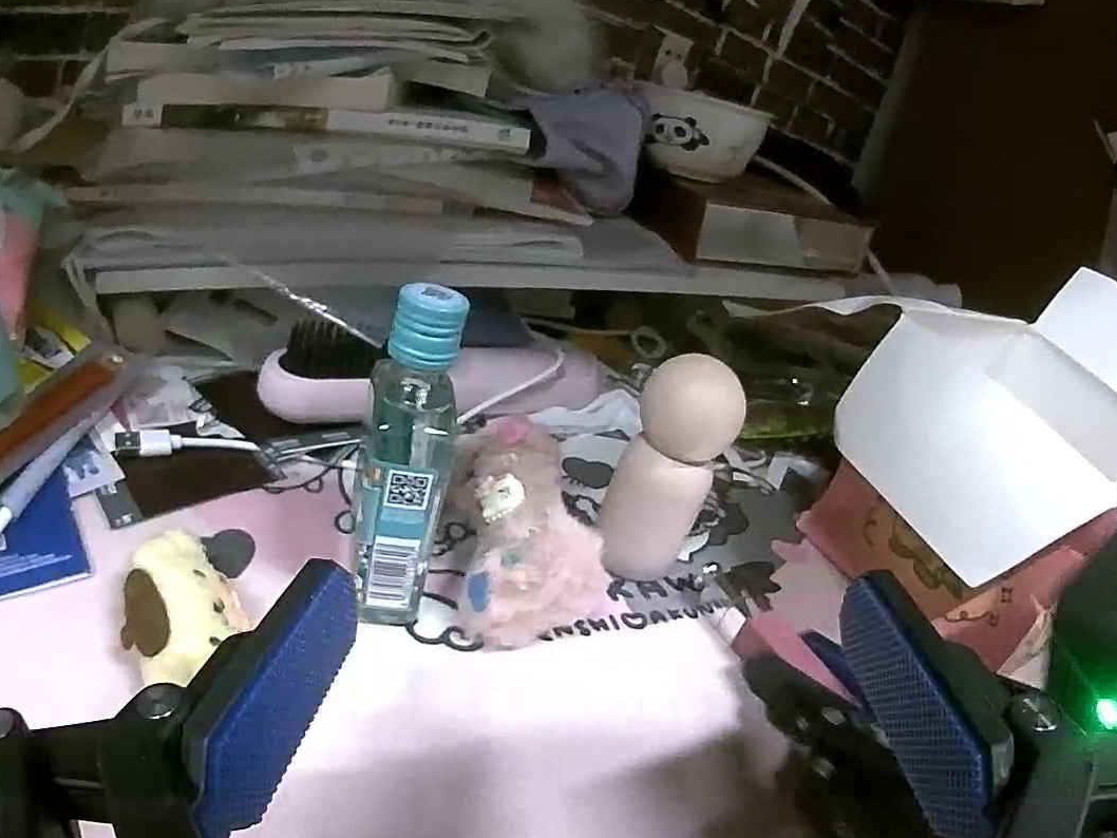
If one were laid flat on top of the other, which could end up completely hidden from above, the ribbed blue cap located at column 431, row 315 or the panda-print bowl located at column 700, row 138? The ribbed blue cap.
If this photo were mirrored left-to-right, would the fluffy pink plush toy located at column 536, row 576 then appear to the right of the white plush toy located at column 184, row 609? No.
After rotating the image 180 degrees, does the white plush toy located at column 184, row 609 appear to the left of the ribbed blue cap located at column 431, row 315? No.
For the sentence 'the fluffy pink plush toy located at column 536, row 576 is ___ than the ribbed blue cap located at column 431, row 315', which word would give a correct statement, smaller or bigger? Bigger.
